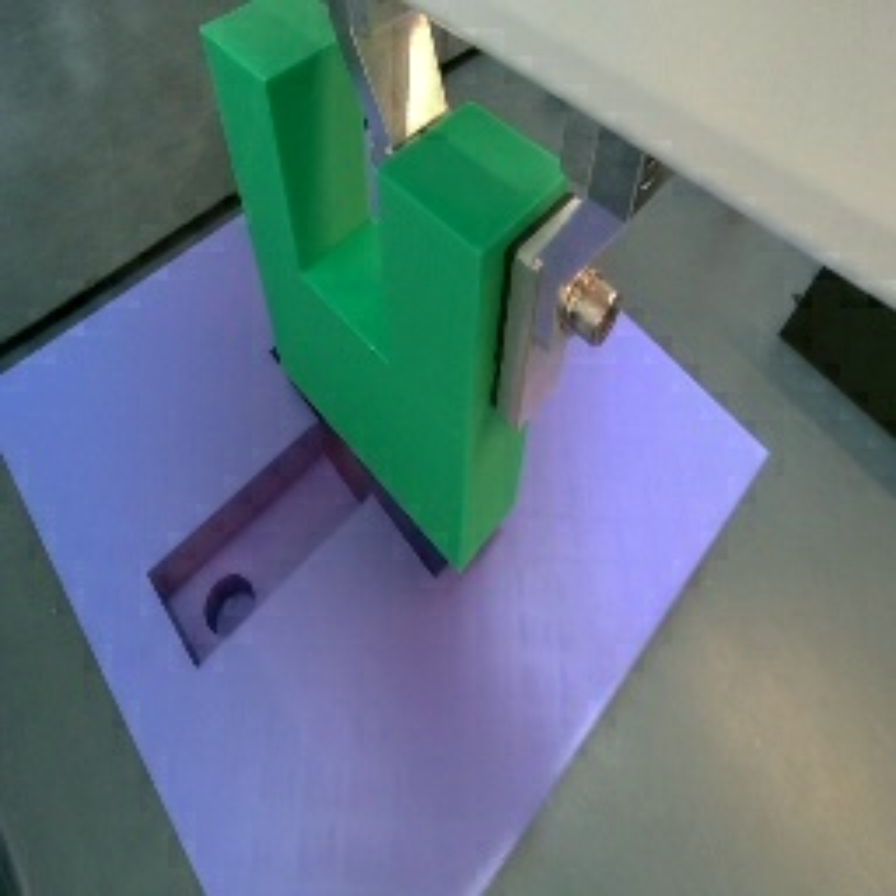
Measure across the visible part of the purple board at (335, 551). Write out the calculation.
Actual span ≈ 24.4 cm
Edges: (35, 354), (593, 721)
Apparent span = √((593 - 35)² + (721 - 354)²) = 668 px
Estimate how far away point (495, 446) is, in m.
0.155
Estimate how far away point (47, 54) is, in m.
0.283
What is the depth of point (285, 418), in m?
0.221
